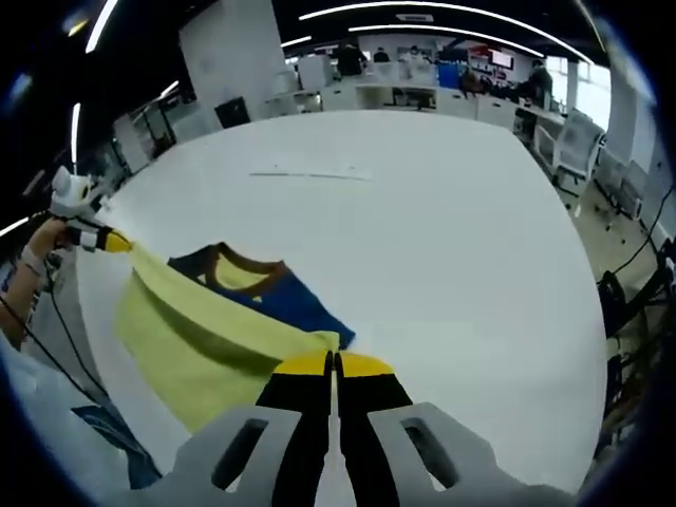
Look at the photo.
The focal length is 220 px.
the surface at 322,106 distance from lens	198.2 cm
point-to-point distance the surface at 322,106–the surface at 212,127	116.0 cm
the surface at 412,246 z-depth	27.4 cm
the surface at 239,94 → the surface at 206,354 length	312.7 cm
camera-to-surface at 435,210 distance	31.4 cm
foreground pick, the surface at 239,94 vs the surface at 206,354	The surface at 206,354
the surface at 212,127 camera depth	175.7 cm
the surface at 355,276 distance from viewpoint	25.8 cm
